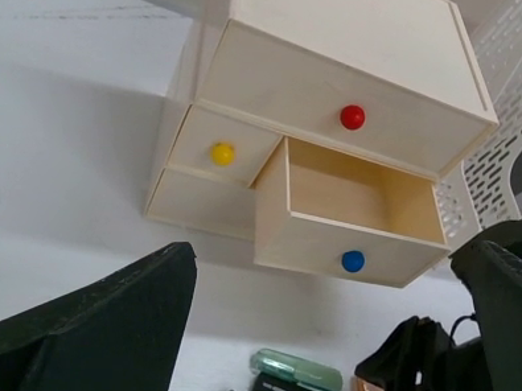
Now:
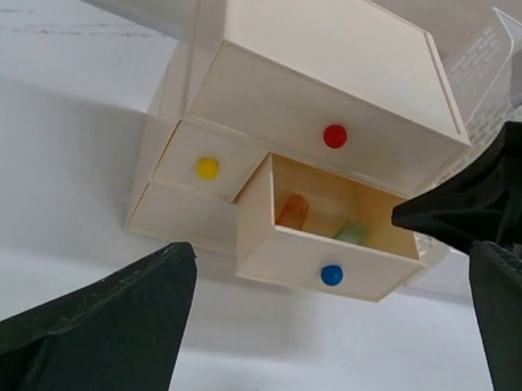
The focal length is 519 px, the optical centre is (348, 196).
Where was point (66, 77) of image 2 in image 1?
[84, 62]
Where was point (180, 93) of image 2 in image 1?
[192, 76]
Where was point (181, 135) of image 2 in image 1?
[193, 120]
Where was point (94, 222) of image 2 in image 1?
[113, 210]
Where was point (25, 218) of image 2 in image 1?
[45, 207]
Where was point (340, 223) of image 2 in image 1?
[361, 207]
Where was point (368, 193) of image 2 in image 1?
[391, 174]
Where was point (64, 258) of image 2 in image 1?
[83, 246]
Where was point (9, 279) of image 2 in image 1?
[30, 269]
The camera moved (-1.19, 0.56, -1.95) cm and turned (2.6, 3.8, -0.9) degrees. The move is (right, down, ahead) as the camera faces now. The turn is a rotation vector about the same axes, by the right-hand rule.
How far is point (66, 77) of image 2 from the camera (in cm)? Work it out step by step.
In image 1: (84, 62)
Lens distortion: small
With the camera's turn undone = (84, 62) rotated by (-2.6, -3.8, 0.9) degrees = (44, 78)
Parallax in x = 44 - 66 = -22 px
Pixels from centre = 44 - 348 = -304 px
Depth = (focal length * move right - pixels from centre * move ahead) / parallax = (519 * (-1.19) - (-304) * (-1.95)) / (-22) = (-617.61 - 592.8) / (-22) = -1210.41 / (-22) = 55.0 cm
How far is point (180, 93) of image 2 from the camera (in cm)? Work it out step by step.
In image 1: (192, 76)
Lens distortion: small
With the camera's turn undone = (192, 76) rotated by (-2.6, -3.8, 0.9) degrees = (157, 95)
Parallax in x = 157 - 180 = -23 px
Pixels from centre = 157 - 348 = -191 px
Depth = (focal length * move right - pixels from centre * move ahead) / parallax = (519 * (-1.19) - (-191) * (-1.95)) / (-23) = (-617.61 - 372.45) / (-23) = -990.06 / (-23) = 43.0 cm
